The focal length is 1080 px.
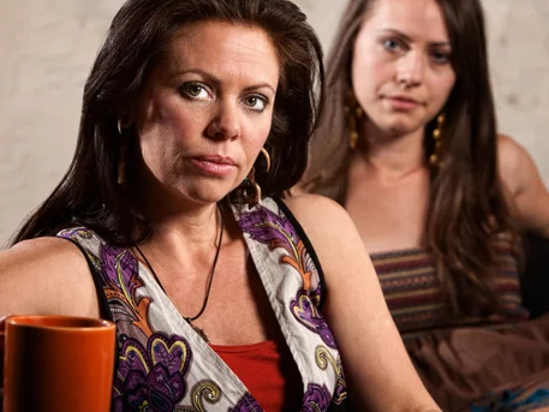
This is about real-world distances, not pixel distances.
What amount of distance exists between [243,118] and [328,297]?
1.18ft

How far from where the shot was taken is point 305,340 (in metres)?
1.67

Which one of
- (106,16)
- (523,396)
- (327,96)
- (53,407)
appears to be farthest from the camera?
(106,16)

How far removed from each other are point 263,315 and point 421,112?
3.79 feet

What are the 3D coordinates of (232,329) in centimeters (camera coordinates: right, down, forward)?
(-7, 19, 168)

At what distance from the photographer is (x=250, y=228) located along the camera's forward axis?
1.78m

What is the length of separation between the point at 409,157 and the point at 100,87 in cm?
135

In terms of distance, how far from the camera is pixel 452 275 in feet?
8.74

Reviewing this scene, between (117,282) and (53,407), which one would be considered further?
(117,282)

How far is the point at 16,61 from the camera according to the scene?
146 inches

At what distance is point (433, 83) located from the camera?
2709mm

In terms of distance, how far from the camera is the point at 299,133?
1846 mm

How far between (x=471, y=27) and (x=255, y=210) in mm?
1191

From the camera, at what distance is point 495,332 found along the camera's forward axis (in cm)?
265

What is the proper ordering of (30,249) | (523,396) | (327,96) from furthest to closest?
(327,96) > (523,396) > (30,249)

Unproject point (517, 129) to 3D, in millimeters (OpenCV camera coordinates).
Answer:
(884, -280, 3926)

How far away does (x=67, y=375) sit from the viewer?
995mm

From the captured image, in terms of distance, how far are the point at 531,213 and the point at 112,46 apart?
5.50 ft

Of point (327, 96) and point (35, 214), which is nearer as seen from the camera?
point (35, 214)

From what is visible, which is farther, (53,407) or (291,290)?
(291,290)

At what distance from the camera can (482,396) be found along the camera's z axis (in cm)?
244

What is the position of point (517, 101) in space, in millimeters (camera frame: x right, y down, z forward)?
(882, -380, 3916)

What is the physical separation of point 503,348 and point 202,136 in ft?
4.28
